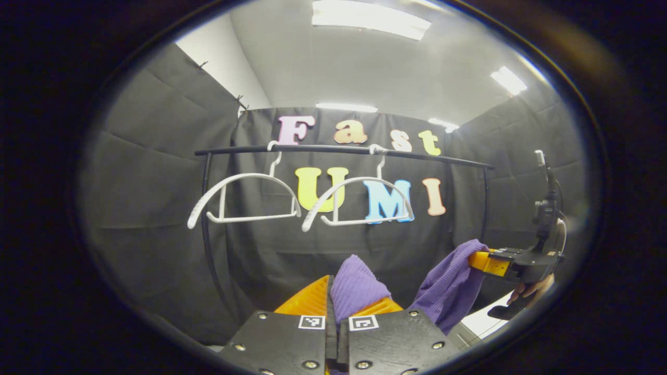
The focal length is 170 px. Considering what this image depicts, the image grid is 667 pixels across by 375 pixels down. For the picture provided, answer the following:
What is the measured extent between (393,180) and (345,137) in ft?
1.61

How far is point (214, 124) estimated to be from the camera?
86.4cm

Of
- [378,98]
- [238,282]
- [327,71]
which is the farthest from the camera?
[378,98]

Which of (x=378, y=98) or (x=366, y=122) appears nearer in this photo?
(x=366, y=122)

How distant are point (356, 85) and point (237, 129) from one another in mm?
1949

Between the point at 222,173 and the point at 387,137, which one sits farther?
the point at 387,137

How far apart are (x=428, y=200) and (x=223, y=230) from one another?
129.3 centimetres

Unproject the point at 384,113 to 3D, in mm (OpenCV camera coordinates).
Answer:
(426, -715, 1218)

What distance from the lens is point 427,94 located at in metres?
1.76

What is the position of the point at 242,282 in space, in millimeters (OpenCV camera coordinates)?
(-551, 642, 752)

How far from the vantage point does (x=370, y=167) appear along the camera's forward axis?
1012 millimetres

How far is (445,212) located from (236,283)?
1.40m

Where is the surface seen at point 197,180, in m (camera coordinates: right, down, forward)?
(-0.802, -0.057, 0.740)

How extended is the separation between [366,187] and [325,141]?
0.47 metres

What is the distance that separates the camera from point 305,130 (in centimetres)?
113.8

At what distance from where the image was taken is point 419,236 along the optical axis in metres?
0.83

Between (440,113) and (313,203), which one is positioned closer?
(313,203)

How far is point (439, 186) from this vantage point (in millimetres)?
945

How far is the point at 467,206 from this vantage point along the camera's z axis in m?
0.84

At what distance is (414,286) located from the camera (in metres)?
0.73

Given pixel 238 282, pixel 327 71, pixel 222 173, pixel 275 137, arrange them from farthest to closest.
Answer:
pixel 327 71, pixel 275 137, pixel 222 173, pixel 238 282

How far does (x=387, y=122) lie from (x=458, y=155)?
2.143 feet

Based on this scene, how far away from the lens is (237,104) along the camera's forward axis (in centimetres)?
109.9
